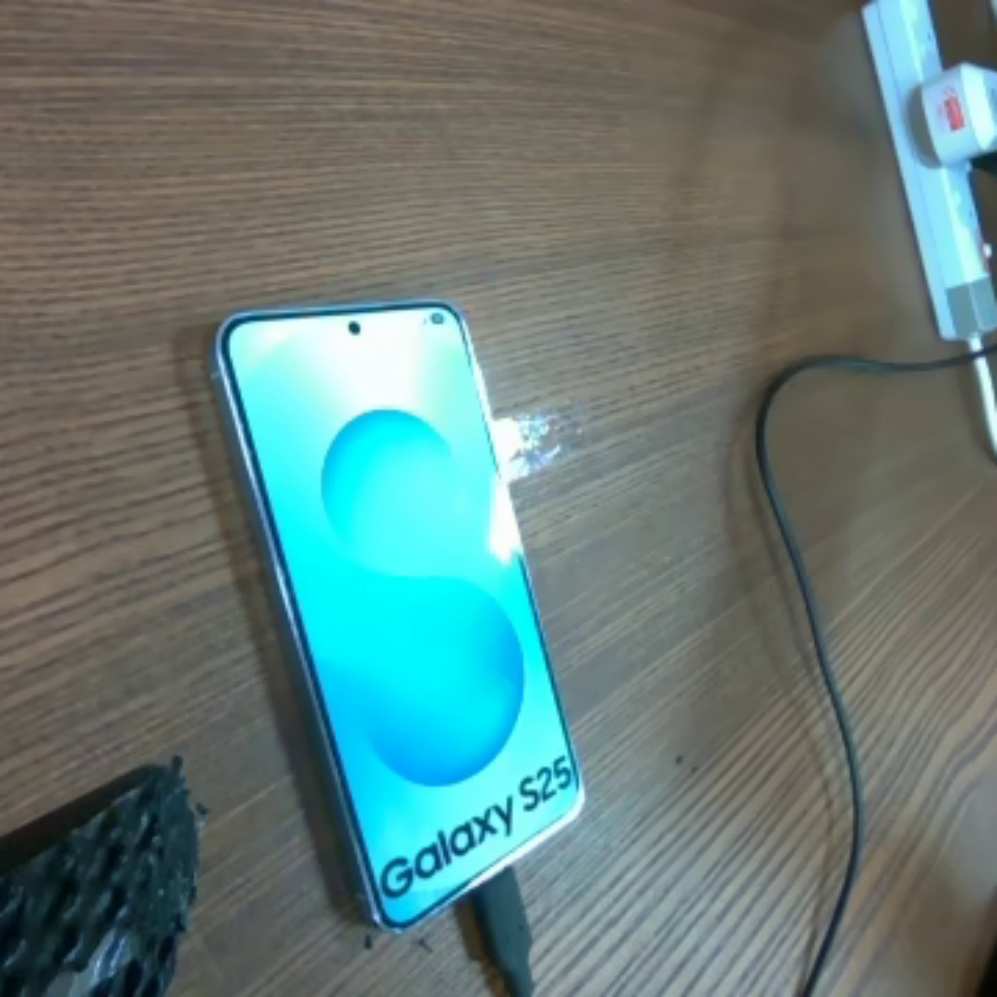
Operator: Tell me the actual length of the phone.
Robot: 14.5 cm
